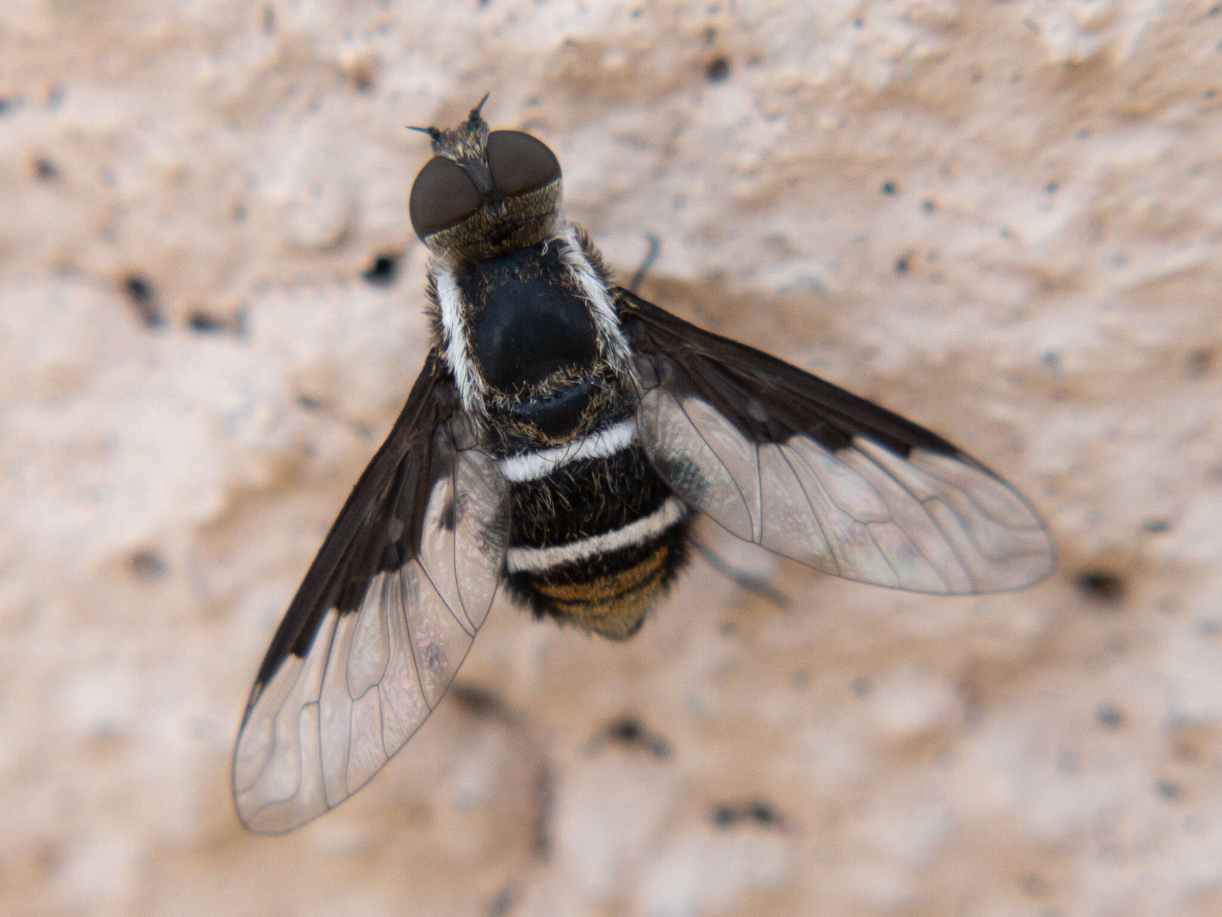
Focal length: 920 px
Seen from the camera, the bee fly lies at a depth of 19 mm.
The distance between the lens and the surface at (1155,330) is 19 mm.
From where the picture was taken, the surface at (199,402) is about 22 mm away.
